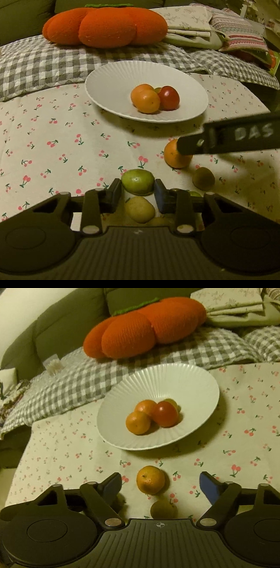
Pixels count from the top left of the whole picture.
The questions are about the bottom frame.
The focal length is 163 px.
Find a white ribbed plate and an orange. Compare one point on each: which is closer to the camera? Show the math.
White ribbed plate: at (161, 379), depth ~ 31.6 cm
Orange: at (150, 479), depth ~ 18.6 cm
Comparison: 18.6 < 31.6
Closer to the camera: orange
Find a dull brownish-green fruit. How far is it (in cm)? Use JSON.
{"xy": [164, 509], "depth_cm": 16.6}
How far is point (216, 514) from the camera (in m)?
0.062
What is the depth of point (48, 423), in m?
0.404
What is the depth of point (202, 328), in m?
0.404
